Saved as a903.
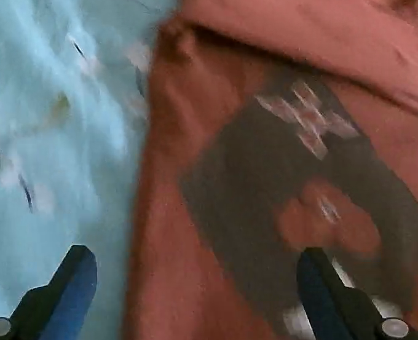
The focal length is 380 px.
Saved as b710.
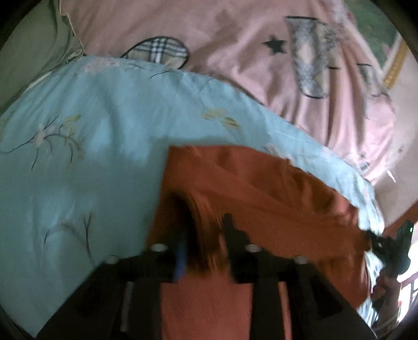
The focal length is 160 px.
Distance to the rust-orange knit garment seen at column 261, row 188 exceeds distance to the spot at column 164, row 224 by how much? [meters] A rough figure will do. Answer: about 0.07 m
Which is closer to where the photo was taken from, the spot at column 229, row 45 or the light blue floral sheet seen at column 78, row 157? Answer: the light blue floral sheet seen at column 78, row 157
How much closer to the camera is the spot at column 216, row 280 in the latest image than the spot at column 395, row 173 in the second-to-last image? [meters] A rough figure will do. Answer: 0.13 m
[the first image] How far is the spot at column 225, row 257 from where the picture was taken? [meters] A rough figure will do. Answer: about 0.17 m
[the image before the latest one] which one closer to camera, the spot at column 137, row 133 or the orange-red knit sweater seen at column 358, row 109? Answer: the spot at column 137, row 133
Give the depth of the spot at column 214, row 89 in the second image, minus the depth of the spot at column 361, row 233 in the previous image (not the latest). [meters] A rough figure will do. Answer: 0.06 m
